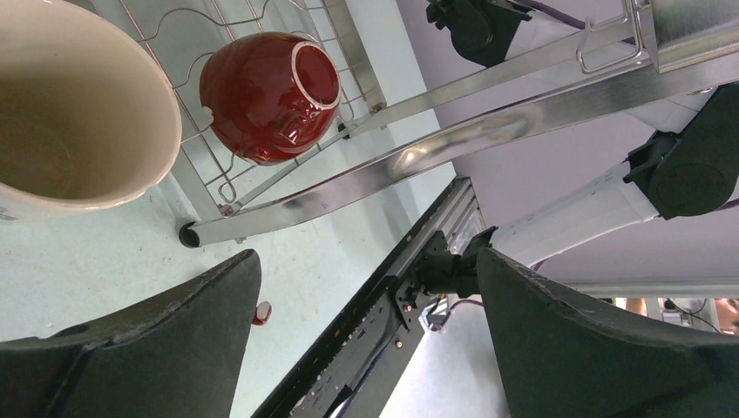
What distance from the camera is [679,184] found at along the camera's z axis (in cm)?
36.4

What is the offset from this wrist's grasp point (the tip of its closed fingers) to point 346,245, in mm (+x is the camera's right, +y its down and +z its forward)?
(-32, 28, 349)

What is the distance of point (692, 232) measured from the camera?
71.1 cm

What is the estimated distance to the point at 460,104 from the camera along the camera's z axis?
780 millimetres

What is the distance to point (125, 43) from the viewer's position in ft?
0.589

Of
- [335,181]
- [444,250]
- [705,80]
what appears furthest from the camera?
[444,250]

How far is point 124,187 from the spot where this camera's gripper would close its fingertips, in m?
0.129

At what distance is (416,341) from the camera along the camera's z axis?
585 millimetres

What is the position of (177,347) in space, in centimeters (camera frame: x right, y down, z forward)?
(-4.5, 3.2, 8.5)

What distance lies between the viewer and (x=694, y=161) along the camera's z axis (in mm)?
348

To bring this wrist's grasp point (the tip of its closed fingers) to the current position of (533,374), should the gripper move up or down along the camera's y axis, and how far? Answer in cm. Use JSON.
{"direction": "down", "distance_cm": 2.5}

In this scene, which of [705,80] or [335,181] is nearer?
[705,80]

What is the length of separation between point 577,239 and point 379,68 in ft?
1.316

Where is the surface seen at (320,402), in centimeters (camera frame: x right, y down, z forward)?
(-5.8, 21.7, 42.0)

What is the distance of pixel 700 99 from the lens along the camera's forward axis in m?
0.330

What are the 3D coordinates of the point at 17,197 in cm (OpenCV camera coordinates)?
(-13.7, -0.5, 14.4)

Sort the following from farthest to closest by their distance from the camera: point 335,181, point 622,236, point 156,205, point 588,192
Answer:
1. point 622,236
2. point 588,192
3. point 156,205
4. point 335,181

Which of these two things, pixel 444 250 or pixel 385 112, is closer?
pixel 385 112

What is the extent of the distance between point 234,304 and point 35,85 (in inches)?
7.79

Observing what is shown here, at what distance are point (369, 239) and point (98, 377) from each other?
48.1cm

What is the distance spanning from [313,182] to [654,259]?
735mm

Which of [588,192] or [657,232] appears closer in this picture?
[588,192]

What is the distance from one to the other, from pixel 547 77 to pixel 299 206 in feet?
1.004

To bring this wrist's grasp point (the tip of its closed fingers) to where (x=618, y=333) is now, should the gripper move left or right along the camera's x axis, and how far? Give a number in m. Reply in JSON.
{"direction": "right", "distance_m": 0.045}

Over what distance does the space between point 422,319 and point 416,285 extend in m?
0.063

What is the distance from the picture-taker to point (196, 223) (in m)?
0.326

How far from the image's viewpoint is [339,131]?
1.694 ft
